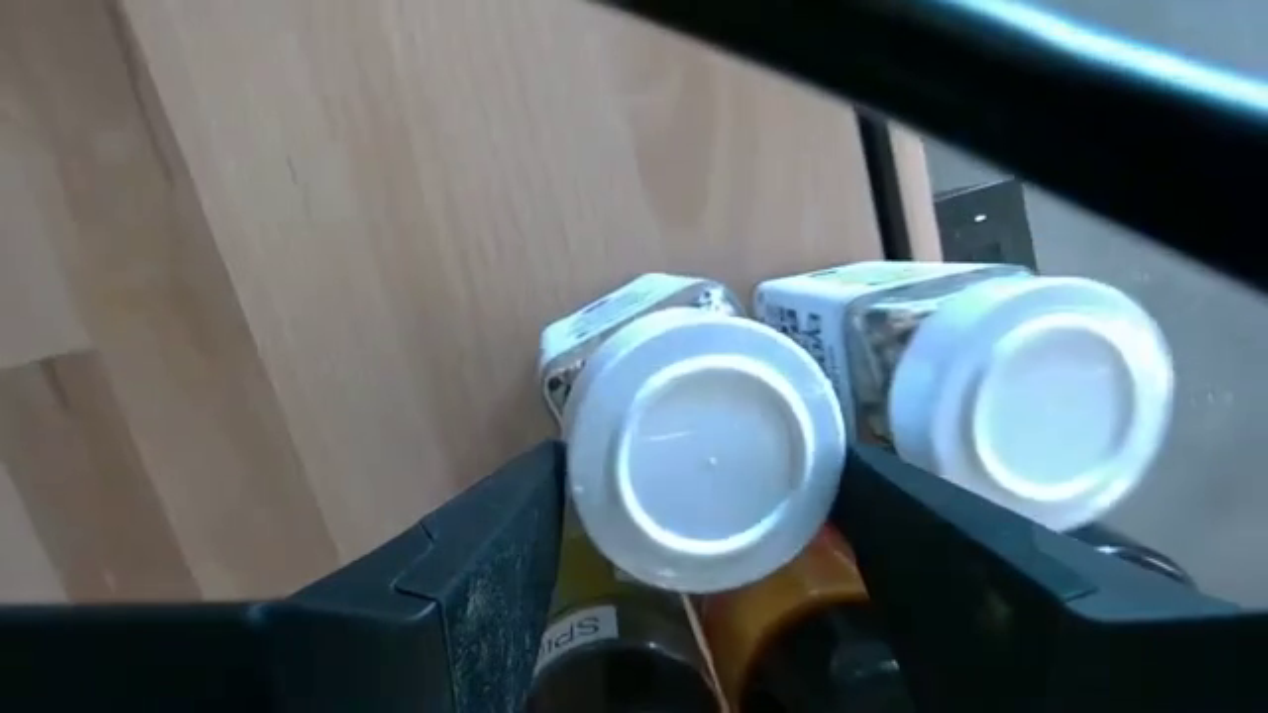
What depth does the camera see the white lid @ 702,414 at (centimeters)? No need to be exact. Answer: 10 cm
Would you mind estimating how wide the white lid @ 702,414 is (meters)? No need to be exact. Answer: 0.04 m
